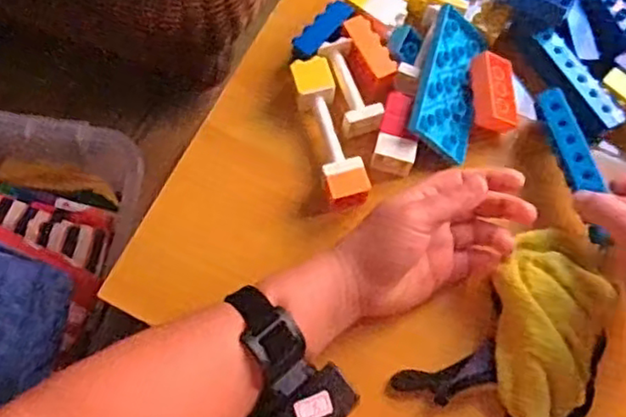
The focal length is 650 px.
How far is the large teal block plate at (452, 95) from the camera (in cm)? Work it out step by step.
Opposite edges: (460, 11), (433, 153)
Physical span ~ 12.2 cm
Span in the image = sqrt((460 - 433)**2 + (153 - 11)**2) = 145 px
Distance from the camera = focal length * physical span / span in the image = 650 * 12.2 / 145 = 54.7 cm
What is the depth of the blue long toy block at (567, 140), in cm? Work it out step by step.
Opposite edges: (545, 89), (591, 192)
Physical span ~ 9.0 cm
Span in the image = sqrt((591 - 545)**2 + (192 - 89)**2) = 113 px
Distance from the camera = focal length * physical span / span in the image = 650 * 9.0 / 113 = 51.8 cm
